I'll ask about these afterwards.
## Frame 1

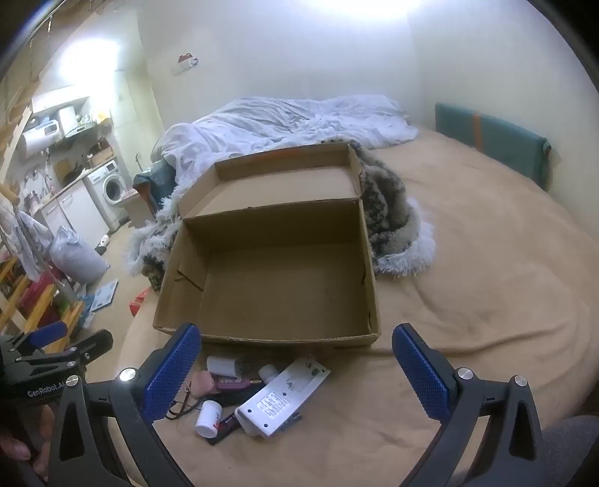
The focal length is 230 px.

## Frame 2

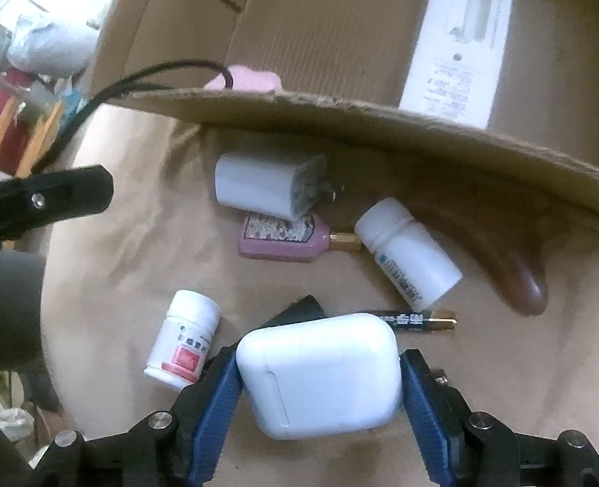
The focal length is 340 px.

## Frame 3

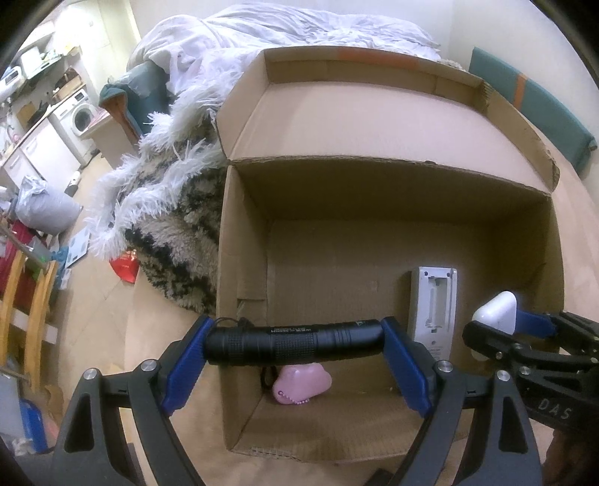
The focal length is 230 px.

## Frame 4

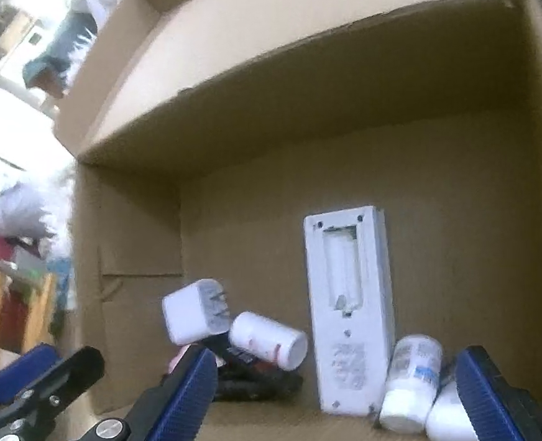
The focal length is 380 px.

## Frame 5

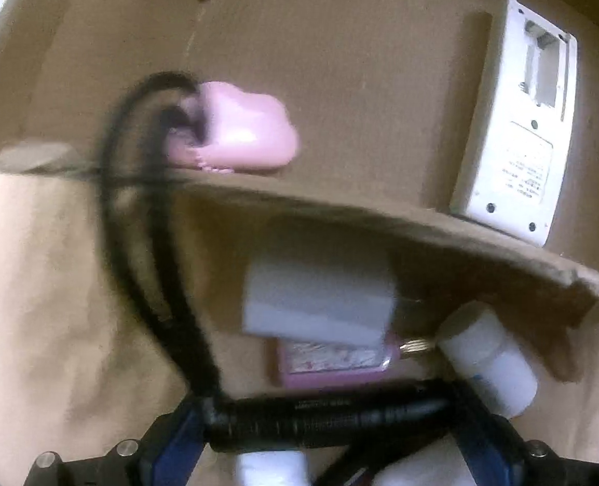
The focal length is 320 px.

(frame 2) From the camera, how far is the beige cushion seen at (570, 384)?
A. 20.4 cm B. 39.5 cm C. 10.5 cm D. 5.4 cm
C

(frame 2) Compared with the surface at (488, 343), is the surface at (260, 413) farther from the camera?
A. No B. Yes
A

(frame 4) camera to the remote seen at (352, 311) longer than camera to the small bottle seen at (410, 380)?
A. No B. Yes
B

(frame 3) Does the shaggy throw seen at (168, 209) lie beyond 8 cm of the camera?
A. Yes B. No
A

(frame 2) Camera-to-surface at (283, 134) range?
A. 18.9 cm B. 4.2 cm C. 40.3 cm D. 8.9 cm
A

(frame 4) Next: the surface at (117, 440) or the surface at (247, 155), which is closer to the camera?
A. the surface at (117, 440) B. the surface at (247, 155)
A

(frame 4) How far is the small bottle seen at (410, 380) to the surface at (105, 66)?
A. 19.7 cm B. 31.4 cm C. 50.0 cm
B

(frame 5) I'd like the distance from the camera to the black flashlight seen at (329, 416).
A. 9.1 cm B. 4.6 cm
A

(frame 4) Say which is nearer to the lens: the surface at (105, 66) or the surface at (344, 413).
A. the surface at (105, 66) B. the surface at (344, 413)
B

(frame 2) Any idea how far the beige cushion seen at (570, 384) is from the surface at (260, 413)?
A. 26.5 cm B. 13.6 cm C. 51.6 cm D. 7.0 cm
B

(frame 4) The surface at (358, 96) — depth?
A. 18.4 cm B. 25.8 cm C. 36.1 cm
A

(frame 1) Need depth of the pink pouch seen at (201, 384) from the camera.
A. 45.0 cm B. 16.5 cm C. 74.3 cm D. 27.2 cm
D

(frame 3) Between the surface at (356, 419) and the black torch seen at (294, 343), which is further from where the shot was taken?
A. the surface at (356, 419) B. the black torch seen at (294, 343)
A

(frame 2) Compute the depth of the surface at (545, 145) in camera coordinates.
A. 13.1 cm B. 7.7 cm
A

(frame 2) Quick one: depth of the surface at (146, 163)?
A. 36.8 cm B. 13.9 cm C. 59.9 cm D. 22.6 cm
D

